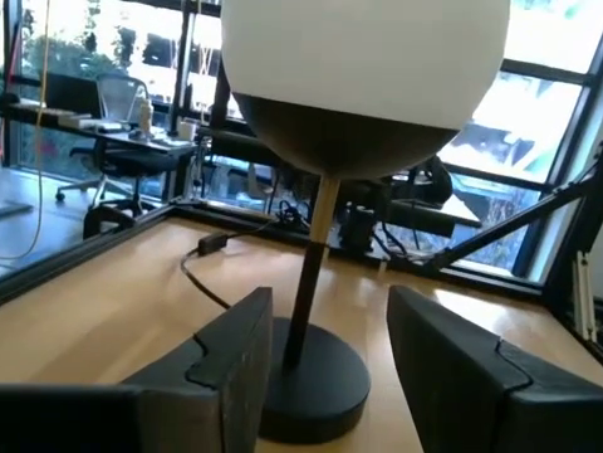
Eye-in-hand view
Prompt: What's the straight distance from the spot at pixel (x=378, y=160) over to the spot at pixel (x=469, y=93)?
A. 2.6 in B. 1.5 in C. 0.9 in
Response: A

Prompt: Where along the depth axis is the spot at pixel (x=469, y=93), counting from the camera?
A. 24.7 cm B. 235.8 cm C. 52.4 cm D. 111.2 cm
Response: A

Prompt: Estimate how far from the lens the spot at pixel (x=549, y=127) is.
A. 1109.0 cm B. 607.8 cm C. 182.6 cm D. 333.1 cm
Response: D

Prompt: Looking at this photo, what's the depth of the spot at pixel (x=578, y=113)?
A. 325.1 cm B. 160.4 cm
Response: A

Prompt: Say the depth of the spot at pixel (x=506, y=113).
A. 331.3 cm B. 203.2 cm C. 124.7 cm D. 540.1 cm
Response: A

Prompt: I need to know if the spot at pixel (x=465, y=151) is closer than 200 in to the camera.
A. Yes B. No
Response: A

